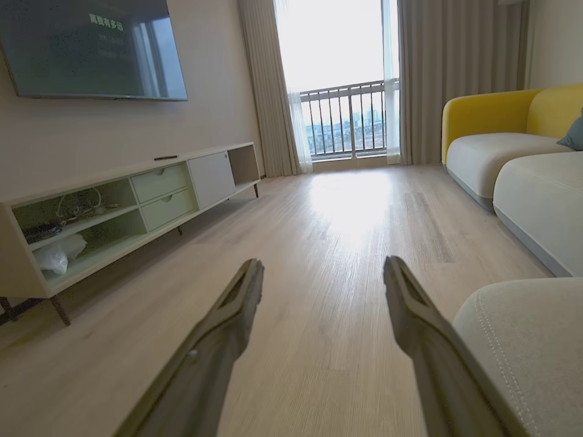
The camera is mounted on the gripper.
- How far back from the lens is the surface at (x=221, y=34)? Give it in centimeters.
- ~297.4 centimeters
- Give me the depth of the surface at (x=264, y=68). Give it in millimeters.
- ~3398 millimeters
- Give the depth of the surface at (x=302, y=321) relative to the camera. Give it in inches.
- ~38.7 inches
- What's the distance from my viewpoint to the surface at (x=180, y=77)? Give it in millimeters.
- ~2208 millimeters
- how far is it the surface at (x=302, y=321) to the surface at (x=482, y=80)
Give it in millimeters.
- ~3233 millimeters
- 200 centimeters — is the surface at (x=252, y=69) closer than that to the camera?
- No
